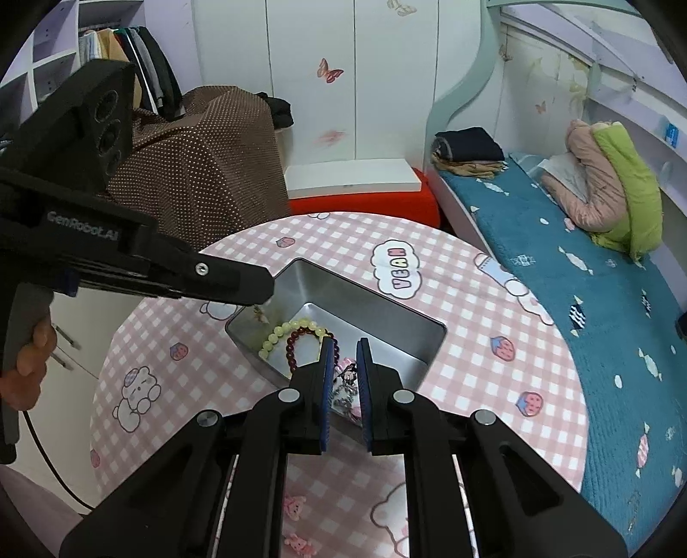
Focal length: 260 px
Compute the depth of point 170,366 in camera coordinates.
The depth is 9.2 inches.
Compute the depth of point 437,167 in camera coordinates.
The depth is 45.3 inches.
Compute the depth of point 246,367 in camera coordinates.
The depth is 9.3 inches.
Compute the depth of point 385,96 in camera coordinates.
The depth is 41.4 inches.
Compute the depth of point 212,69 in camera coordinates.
The depth is 33.9 inches.
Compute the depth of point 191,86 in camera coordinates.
The depth is 33.7 inches.
